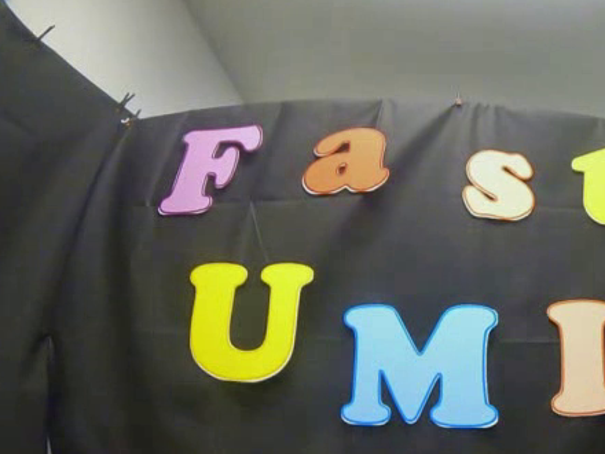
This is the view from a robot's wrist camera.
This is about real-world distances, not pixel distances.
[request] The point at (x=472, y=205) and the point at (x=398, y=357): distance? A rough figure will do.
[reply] 0.48 m.
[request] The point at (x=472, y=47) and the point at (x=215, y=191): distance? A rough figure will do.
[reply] 1.87 m.
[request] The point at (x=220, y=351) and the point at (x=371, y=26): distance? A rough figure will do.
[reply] 2.29 m.
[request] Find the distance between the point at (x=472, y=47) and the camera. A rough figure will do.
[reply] 2.34 m.
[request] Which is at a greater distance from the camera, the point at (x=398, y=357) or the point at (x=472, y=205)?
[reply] The point at (x=472, y=205).
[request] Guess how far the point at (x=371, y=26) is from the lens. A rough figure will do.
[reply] 2.51 m.
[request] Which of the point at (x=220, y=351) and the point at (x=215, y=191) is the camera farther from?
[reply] The point at (x=215, y=191).
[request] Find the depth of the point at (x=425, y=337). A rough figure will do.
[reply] 0.95 m.
